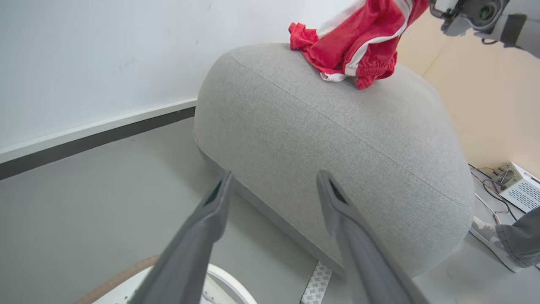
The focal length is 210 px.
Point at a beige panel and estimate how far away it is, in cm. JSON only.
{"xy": [484, 105], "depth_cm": 115.0}
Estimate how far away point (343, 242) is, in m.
0.076
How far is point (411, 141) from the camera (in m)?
0.321
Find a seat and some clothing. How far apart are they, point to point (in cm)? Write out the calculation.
Seat: pixel (329, 147), depth ≈ 32.4 cm
Clothing: pixel (358, 38), depth ≈ 33.6 cm
Gap across the image ≈ 19.2 cm
Depth gap = 33.6 - 32.4 = 1.2 cm
Distance = √(gap across the image² + depth gap²) = √(19.2² + 1.2²) = 19.2 cm
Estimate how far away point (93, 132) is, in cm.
47.6
